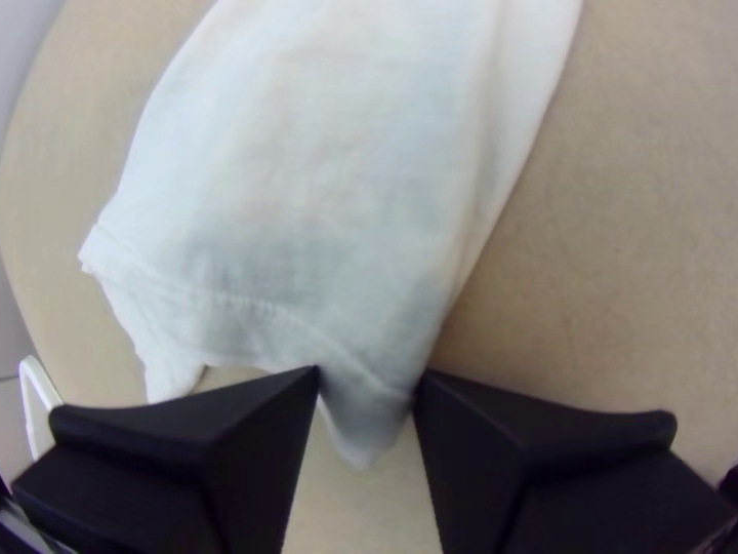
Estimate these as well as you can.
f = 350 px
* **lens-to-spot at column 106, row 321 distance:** 16.4cm
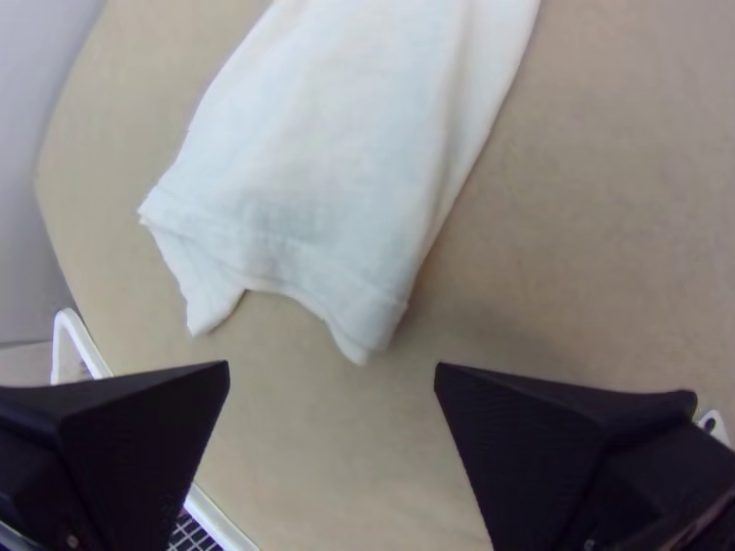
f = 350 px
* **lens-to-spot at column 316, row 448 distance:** 17.8cm
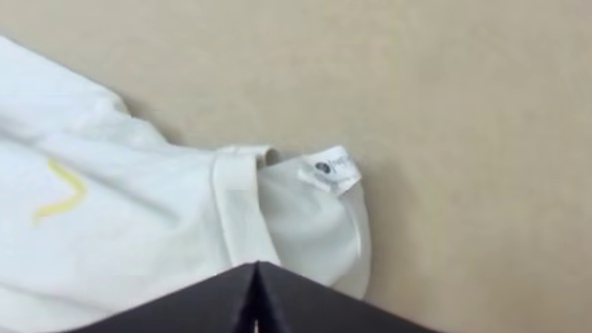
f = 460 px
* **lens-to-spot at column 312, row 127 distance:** 23.1cm
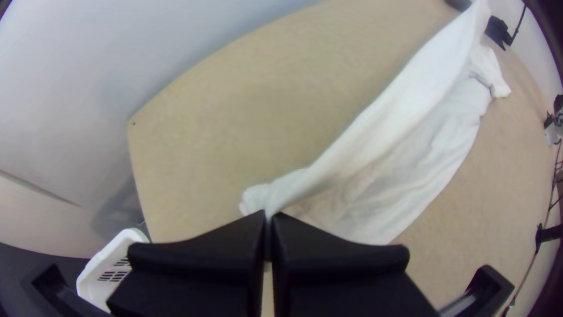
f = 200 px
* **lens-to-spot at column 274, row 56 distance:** 31.9cm
